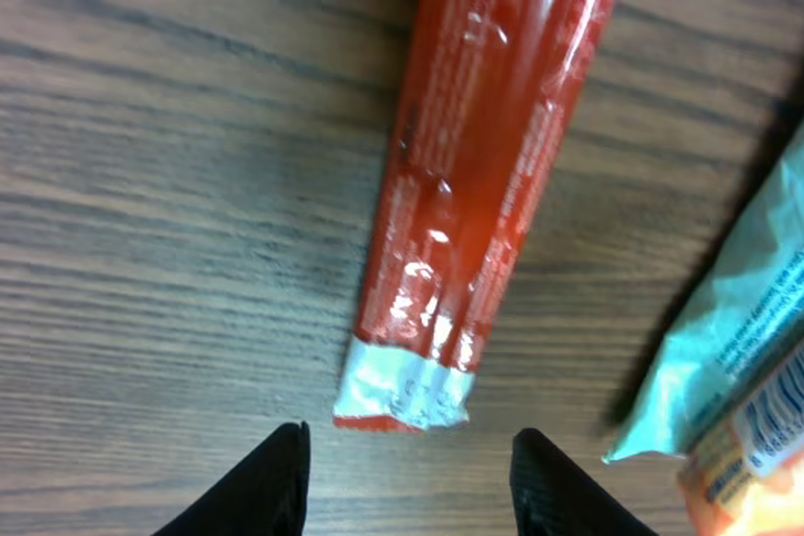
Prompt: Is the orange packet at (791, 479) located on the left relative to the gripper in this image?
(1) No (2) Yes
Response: (1) No

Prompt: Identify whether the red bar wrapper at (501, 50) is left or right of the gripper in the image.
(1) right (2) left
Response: (1) right

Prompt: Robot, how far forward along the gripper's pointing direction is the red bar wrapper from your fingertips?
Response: 1.5 cm

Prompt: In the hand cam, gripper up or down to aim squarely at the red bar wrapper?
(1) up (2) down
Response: (1) up

